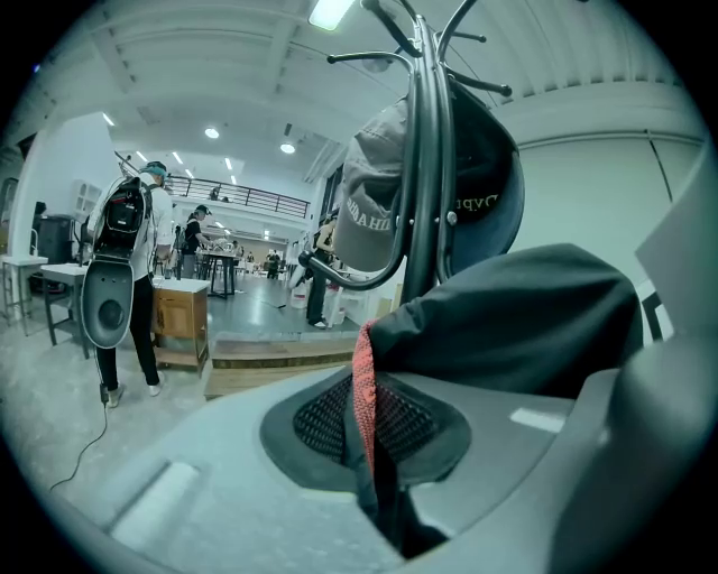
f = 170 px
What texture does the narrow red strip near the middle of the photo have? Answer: A woven, bumpy texture
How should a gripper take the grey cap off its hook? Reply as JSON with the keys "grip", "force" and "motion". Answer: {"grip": "pinch the fabric or brim", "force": "gentle", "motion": "lift up until clear of the hook, then pull away"}
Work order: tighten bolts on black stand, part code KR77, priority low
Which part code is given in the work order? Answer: KR77
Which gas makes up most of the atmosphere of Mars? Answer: Carbon dioxide
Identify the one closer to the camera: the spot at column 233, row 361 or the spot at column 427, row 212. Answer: The spot at column 427, row 212.
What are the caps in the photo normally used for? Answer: They are worn on the head, often to keep the sun out of the eyes.
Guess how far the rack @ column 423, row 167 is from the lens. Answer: 5.4 inches.
